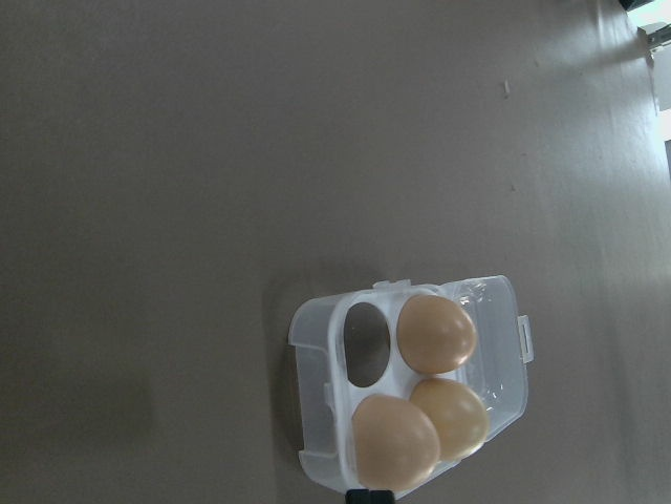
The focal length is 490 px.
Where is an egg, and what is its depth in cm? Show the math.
Pixel: (396, 443)
Endpoints: (354, 443), (439, 443)
Apparent span = 439 − 354 = 85 px
Physical span ≈ 3.9 cm
Depth = focal length × physical span / apparent span = 490 × 3.9 / 85 = 22.5 cm
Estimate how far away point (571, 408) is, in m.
0.49
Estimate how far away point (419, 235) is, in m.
0.34
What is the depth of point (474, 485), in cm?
34.8
